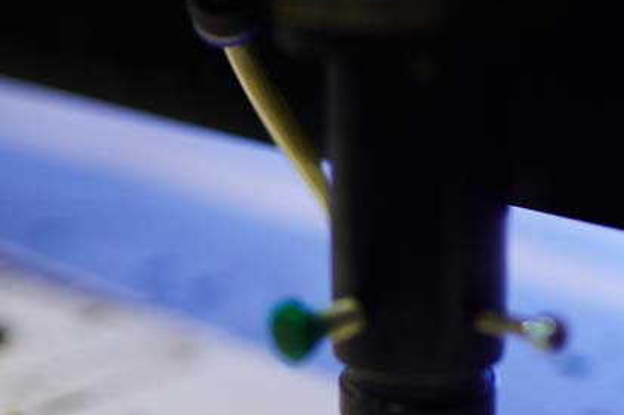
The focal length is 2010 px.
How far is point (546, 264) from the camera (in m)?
0.491
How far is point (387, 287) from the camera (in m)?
0.312
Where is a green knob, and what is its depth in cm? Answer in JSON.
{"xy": [312, 326], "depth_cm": 30.5}
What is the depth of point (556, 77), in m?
0.352
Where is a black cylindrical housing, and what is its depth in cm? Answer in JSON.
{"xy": [414, 264], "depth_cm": 31.1}
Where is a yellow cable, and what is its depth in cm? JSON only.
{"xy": [278, 119], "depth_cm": 33.7}
